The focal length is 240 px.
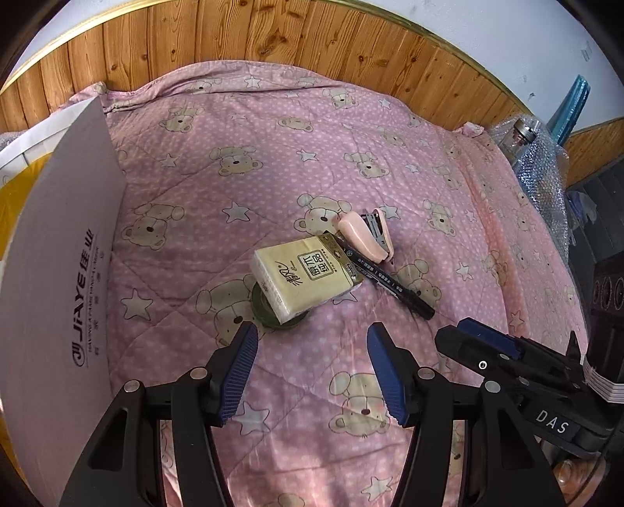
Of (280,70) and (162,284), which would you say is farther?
(280,70)

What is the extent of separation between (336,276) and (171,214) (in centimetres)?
17.1

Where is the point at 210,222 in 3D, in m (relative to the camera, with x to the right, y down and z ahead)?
(-0.097, -0.040, 0.214)

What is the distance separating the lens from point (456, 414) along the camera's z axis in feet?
0.197

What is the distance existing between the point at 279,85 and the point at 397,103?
0.253m

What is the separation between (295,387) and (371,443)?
0.081m

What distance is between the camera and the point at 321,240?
200 millimetres

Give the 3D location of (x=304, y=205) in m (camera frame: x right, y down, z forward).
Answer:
(-0.008, -0.063, 0.250)

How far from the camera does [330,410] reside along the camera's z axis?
16.1cm

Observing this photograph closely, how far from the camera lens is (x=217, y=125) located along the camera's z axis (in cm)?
27.4

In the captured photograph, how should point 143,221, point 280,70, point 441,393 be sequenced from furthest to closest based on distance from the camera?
point 280,70 > point 143,221 > point 441,393

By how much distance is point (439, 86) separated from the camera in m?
0.387

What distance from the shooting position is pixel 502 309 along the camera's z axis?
0.823 ft

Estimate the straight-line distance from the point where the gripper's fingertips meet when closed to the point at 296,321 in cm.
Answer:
5.8

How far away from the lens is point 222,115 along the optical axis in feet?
0.944

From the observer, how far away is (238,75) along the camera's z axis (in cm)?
30.6

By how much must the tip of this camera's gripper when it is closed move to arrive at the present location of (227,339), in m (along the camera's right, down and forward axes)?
(-0.064, 0.023, 0.040)

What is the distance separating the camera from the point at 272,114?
1.040ft

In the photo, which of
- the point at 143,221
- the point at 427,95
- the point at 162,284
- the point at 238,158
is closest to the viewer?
the point at 162,284

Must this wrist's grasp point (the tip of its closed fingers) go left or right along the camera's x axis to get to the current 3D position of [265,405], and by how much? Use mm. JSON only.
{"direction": "left", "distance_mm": 34}

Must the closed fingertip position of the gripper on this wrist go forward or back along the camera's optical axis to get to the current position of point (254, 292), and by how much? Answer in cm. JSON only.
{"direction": "forward", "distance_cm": 5.6}

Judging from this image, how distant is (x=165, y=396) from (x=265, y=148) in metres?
0.296

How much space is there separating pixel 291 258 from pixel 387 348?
10.3 centimetres

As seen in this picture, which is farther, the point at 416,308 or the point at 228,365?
the point at 416,308

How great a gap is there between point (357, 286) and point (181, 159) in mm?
252

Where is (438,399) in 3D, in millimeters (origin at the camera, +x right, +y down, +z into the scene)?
(41, 44, 61)
